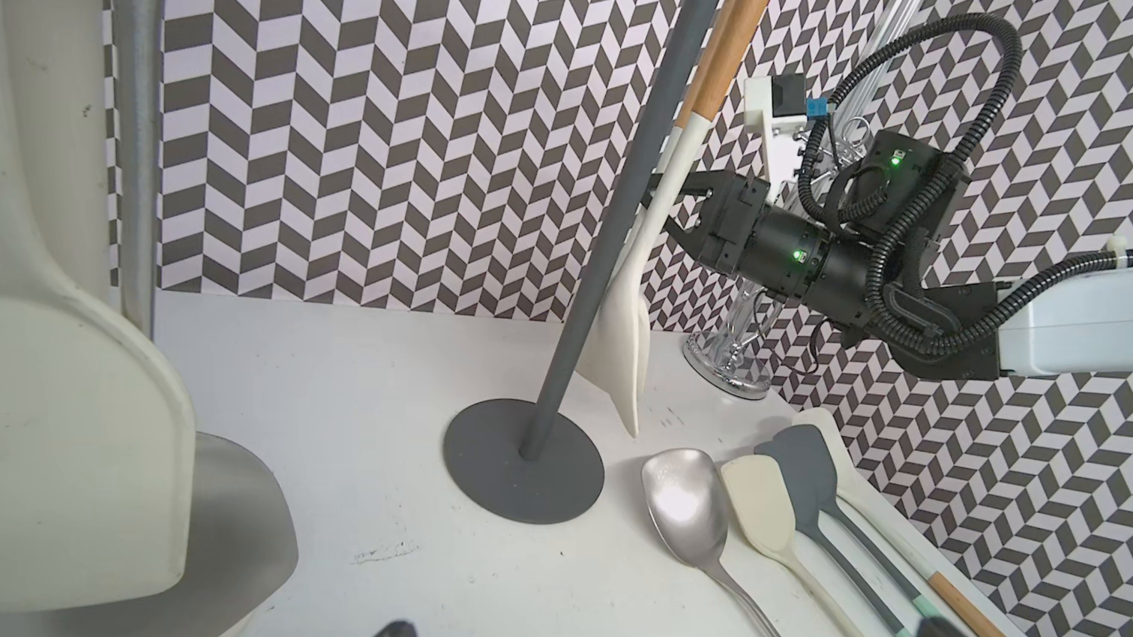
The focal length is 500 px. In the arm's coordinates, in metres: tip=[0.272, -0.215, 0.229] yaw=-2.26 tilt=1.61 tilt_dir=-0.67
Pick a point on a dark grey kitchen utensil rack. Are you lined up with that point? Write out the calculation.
Dark grey kitchen utensil rack: pixel (627, 188)
Spot straight below the gripper: below the picture
Offset right in the picture ≈ -0.023 m
Offset up in the picture ≈ 0.286 m
Picture right, in the arm's axes = (cos(yaw), sin(yaw)) = (cos(-2.26), sin(-2.26)) = (-0.636, -0.772)
Picture up, in the arm's axes = (-sin(yaw), cos(yaw)) = (0.772, -0.636)
Move = offset right × picture right + offset up × picture up = -0.023 × (-0.636, -0.772) + 0.286 × (0.772, -0.636) = (0.235, -0.164) m
New position = tip + move = (0.272, -0.215) + (0.235, -0.164) = (0.507, -0.379) m
Length of the move = √(0.235² + (-0.164)²) = 0.287 m
Lined up (within 0.02 m)? 0.287 ≥ 0.02, so no
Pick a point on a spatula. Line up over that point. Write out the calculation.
Spatula: pixel (742, 8)
Spot straight below the gripper: below the picture
Offset right in the picture ≈ 0.005 m
Offset up in the picture ≈ 0.306 m
Picture right, in the arm's axes = (cos(yaw), sin(yaw)) = (cos(-2.26), sin(-2.26)) = (-0.636, -0.772)
Picture up, in the arm's axes = (-sin(yaw), cos(yaw)) = (0.772, -0.636)
Move = offset right × picture right + offset up × picture up = 0.005 × (-0.636, -0.772) + 0.306 × (0.772, -0.636) = (0.233, -0.198) m
New position = tip + move = (0.272, -0.215) + (0.233, -0.198) = (0.505, -0.413) m
Length of the move = √(0.233² + (-0.198)²) = 0.306 m
Already lined up (within 0.02 m)? 0.306 ≥ 0.02, so no
